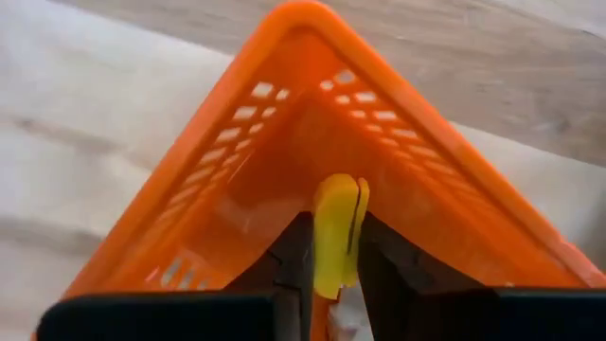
Work out how far the point at <323, 271> is from the point at <465, 278>. (in meters)
0.053 m

Compute the depth of the point at <250, 262> in camera coordinates. (in meters)
0.127 m

Which is further into the scene, the point at <252, 250> or the point at <323, 271>?
the point at <252, 250>

